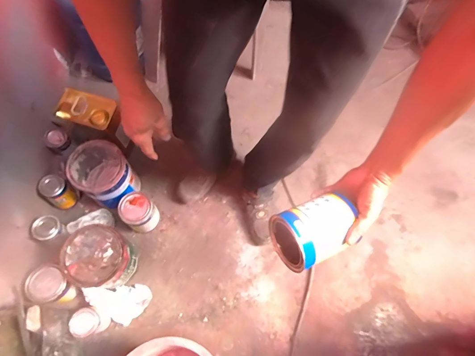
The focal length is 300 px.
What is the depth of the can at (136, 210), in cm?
97.8
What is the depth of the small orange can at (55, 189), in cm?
98.0
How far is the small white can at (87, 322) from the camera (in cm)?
84.2
